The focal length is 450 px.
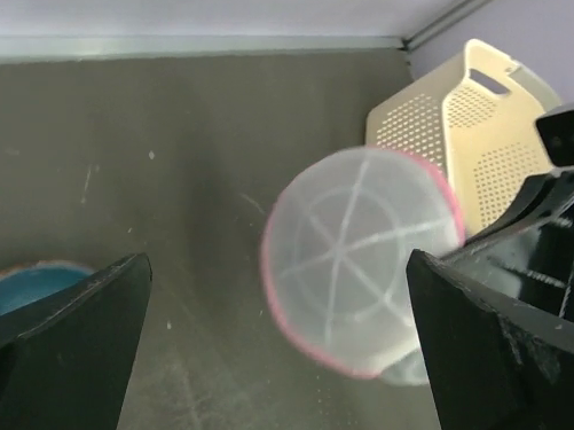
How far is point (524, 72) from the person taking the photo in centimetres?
66.6

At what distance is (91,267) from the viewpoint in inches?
16.97

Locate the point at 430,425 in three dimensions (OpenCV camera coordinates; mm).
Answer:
(203, 299, 642)

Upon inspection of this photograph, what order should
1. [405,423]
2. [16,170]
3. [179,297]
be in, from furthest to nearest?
[405,423]
[179,297]
[16,170]

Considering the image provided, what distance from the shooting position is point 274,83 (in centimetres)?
63.0

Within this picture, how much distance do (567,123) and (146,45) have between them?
17.55 inches

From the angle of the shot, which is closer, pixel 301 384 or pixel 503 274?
pixel 503 274

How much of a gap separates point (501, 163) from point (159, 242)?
1.961ft

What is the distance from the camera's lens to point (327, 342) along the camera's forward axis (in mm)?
295

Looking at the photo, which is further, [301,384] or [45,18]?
[301,384]

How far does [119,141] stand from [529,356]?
1.540 ft

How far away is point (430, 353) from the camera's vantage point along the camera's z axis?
0.129 m

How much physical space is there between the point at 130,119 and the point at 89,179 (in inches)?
3.34

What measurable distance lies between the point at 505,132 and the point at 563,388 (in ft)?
2.592

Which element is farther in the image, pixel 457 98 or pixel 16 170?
pixel 457 98

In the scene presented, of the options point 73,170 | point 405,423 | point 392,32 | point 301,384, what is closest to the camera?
point 73,170

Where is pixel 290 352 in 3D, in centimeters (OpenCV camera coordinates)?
(0.4, 16.5, 54.2)

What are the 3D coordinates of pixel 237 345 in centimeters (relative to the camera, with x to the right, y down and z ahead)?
(-5.6, 14.6, 50.3)

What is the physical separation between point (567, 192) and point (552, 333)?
243 millimetres

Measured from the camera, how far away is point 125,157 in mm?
478

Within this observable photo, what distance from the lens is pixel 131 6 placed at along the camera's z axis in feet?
1.555

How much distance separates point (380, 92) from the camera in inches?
30.22

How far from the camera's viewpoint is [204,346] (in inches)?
18.94
